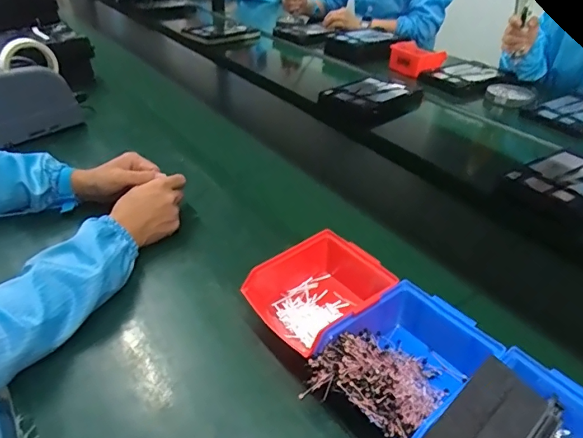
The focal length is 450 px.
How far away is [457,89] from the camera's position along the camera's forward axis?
1.20 meters

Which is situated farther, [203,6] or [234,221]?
[203,6]

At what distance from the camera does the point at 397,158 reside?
116.8cm

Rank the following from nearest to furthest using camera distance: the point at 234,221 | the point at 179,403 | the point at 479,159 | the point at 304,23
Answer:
the point at 179,403 < the point at 234,221 < the point at 479,159 < the point at 304,23

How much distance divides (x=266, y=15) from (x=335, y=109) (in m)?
1.41

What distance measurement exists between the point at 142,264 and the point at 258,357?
0.22m

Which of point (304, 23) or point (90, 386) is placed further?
point (304, 23)

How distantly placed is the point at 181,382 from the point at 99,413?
3.11 inches

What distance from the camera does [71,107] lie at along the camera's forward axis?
92.0 centimetres

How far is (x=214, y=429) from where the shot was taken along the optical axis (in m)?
0.41

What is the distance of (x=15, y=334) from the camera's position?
426 mm

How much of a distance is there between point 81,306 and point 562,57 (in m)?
1.34

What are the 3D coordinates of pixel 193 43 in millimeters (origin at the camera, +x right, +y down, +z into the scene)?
(-356, -637, 1627)

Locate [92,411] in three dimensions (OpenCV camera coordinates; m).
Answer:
(-0.192, 0.185, 0.429)

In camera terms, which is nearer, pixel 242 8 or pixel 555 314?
pixel 555 314

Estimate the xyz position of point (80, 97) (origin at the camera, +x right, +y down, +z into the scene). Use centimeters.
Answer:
(-47.7, -27.4, 101.1)

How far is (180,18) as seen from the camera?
6.562ft

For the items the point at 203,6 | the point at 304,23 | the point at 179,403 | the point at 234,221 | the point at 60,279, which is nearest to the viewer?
the point at 179,403

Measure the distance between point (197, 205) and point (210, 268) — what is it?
0.16 m

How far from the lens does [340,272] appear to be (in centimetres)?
58.9

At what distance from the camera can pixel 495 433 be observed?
134 mm

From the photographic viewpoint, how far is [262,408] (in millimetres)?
431

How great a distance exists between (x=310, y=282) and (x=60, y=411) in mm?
302
